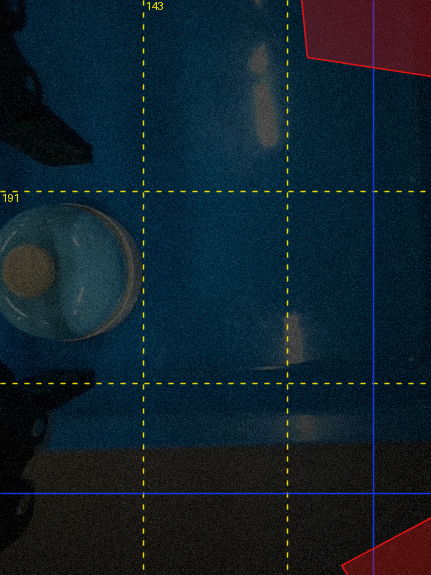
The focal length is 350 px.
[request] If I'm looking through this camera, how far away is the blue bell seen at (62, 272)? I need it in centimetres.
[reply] 13.7 centimeters.
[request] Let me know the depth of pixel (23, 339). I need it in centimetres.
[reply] 17.4 centimeters.
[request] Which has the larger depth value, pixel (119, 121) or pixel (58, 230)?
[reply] Pixel (119, 121).
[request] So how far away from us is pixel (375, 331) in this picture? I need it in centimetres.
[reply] 16.4 centimeters.
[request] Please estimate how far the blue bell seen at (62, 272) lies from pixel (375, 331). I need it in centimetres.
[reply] 14.2 centimeters.
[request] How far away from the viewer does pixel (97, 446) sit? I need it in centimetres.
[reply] 14.4 centimeters.
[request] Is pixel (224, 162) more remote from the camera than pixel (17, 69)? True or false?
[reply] True.
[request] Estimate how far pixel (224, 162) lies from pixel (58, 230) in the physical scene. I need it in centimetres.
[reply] 8.3 centimeters.
